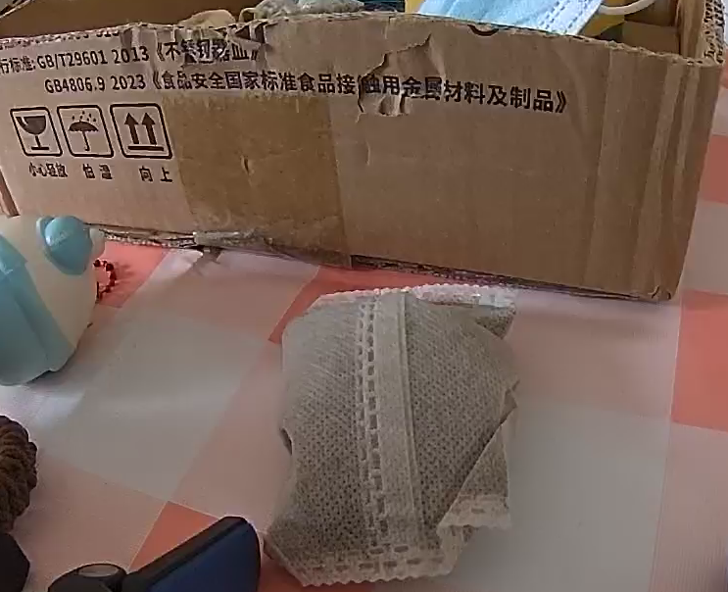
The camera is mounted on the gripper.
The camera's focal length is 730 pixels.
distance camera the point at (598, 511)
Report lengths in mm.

About 148 millimetres

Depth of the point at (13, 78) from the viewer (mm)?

About 217 millimetres

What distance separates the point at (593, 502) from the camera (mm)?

About 150 millimetres

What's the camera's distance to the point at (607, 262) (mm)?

About 188 millimetres

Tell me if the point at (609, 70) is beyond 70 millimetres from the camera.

Yes

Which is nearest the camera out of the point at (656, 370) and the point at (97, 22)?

The point at (656, 370)

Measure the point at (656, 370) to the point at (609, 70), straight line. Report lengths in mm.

About 78 millimetres

